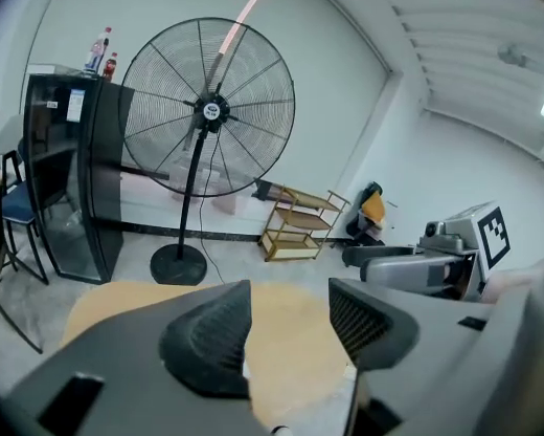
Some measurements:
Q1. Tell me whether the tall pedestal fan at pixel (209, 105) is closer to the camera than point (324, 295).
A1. yes

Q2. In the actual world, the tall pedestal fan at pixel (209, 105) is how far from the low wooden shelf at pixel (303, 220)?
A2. About 1.25 m.

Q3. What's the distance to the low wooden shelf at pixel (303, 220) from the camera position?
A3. I'd say 1.52 m.

